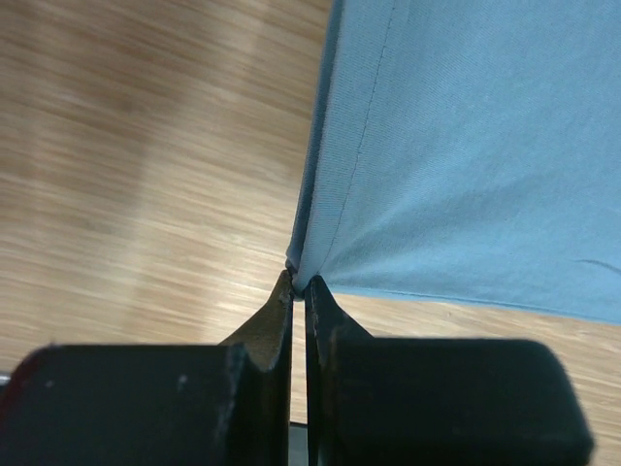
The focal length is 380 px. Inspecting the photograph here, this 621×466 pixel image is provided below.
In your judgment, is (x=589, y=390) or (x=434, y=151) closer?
(x=434, y=151)

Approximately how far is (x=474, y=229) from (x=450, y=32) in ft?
0.329

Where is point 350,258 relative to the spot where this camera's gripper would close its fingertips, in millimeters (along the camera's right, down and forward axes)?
(24, -6, 55)

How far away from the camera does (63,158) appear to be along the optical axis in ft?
0.551

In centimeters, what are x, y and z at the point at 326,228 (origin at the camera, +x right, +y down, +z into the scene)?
(0.8, -0.3, 19.6)

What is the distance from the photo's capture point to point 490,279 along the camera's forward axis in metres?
0.224

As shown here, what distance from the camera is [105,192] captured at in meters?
0.179

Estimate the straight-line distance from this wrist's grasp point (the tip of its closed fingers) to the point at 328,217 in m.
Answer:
0.052

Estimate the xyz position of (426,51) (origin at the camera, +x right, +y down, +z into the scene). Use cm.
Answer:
(4.5, -7.2, 14.9)

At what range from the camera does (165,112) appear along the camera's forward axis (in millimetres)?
156

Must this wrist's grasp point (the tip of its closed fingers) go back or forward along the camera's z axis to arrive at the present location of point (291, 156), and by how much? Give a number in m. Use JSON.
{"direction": "forward", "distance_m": 0.021}

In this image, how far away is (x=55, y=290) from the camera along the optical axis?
0.711 feet

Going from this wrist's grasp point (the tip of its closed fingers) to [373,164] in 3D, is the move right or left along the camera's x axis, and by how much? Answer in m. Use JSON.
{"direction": "right", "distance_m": 0.032}

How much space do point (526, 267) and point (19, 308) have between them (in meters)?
0.299

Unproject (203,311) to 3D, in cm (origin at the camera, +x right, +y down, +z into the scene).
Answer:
(-6.5, 4.6, 22.9)

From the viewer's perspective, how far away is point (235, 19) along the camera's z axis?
0.137m

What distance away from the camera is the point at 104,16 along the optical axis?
136mm

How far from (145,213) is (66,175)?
37 millimetres

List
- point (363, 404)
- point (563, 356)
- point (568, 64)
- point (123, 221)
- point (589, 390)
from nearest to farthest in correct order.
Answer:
1. point (363, 404)
2. point (568, 64)
3. point (123, 221)
4. point (563, 356)
5. point (589, 390)

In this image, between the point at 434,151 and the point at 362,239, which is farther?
the point at 362,239

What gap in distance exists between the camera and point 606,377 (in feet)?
0.916

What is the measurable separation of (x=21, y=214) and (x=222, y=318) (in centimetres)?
11.8

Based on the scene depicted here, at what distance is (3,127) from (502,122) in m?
0.216

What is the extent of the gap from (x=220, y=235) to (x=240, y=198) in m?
0.025

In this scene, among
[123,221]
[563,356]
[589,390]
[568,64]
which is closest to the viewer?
[568,64]

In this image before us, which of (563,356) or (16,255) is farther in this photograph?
(563,356)

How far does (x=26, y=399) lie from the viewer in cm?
3.0
